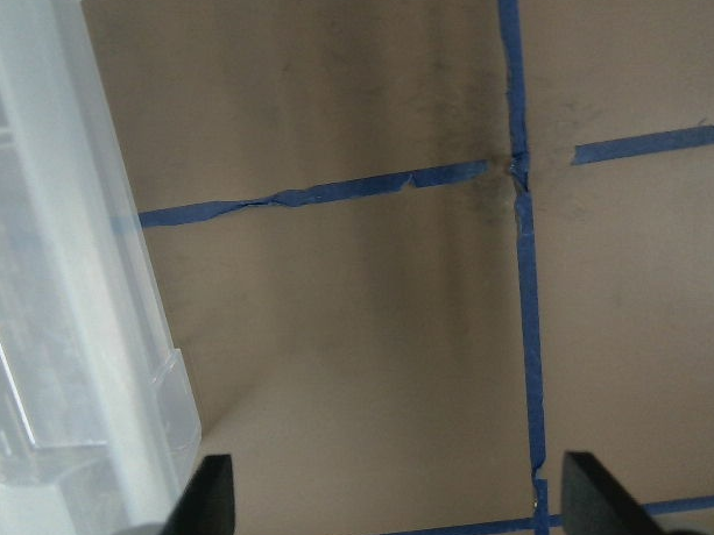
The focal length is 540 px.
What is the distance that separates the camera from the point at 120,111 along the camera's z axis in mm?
281

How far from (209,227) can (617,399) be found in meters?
0.265

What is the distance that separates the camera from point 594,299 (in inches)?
12.20

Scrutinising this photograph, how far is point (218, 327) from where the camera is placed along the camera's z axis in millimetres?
319

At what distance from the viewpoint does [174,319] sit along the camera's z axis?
316 millimetres

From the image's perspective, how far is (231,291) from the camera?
1.023 ft

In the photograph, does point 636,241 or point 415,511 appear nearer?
point 636,241

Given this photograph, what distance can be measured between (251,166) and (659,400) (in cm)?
28.1

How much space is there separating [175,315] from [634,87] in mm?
279

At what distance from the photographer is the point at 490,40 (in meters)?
0.270

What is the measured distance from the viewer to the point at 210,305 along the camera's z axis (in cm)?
31.4

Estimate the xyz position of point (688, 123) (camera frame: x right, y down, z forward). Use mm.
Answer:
(174, -75, 280)

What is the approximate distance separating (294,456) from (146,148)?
207mm

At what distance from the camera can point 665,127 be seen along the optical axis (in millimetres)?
281

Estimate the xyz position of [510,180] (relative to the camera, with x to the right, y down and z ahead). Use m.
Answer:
(0.083, -0.047, 0.290)

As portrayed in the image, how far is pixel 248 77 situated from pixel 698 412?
0.331 m

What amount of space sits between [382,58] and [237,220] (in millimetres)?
116

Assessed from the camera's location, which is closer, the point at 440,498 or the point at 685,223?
the point at 685,223

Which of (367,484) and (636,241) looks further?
(367,484)

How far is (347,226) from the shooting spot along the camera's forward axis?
299 millimetres

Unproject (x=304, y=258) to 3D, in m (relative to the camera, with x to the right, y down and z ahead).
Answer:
(-0.030, -0.005, 0.305)
